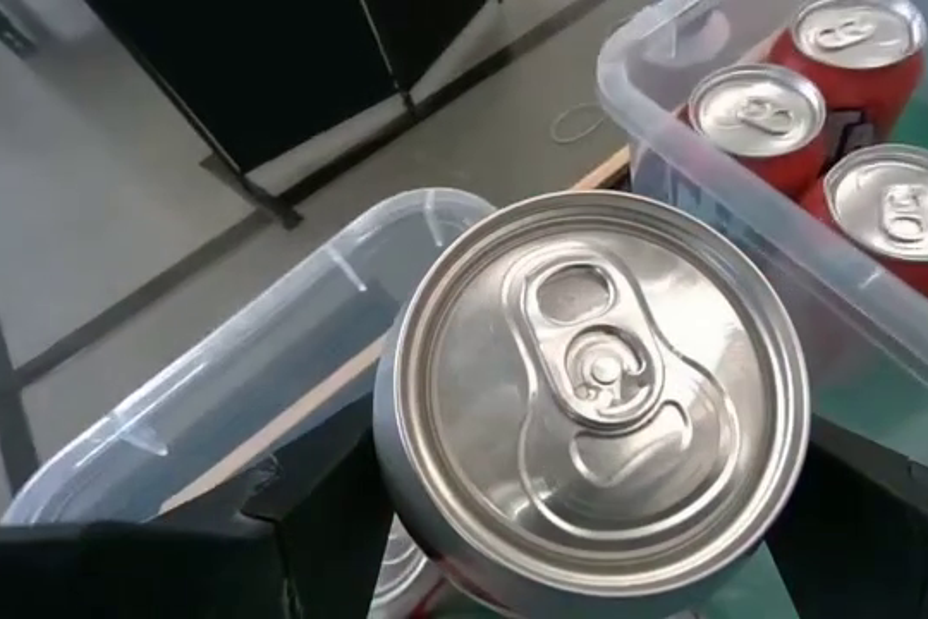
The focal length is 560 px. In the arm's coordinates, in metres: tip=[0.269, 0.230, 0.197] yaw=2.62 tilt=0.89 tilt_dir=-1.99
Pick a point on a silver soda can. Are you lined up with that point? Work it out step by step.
Silver soda can: at (597, 368)
Where the gripper would land if it went straight down: (573, 411)
Offset right in the image: about 0.005 m
Offset up in the image: about -0.005 m (measured in the arm's xy plane; from this camera angle, the point appears above the landing spot)
Image right, in the arm's axes = (cos(yaw), sin(yaw)) = (cos(2.62), sin(2.62)) = (-0.867, 0.498)
Image up, in the arm's axes = (-sin(yaw), cos(yaw)) = (-0.498, -0.867)
Move = offset right * image right + offset up * image up = 0.005 * (-0.867, 0.498) + (-0.005) * (-0.498, -0.867) = (-0.002, 0.007) m
Goal = tip + move = (0.269, 0.230) + (-0.002, 0.007) = (0.267, 0.237) m
Distance to move = sqrt((-0.002)^2 + 0.007^2) = 0.007 m
Lined up (within 0.02 m)? 0.007 < 0.02, so yes
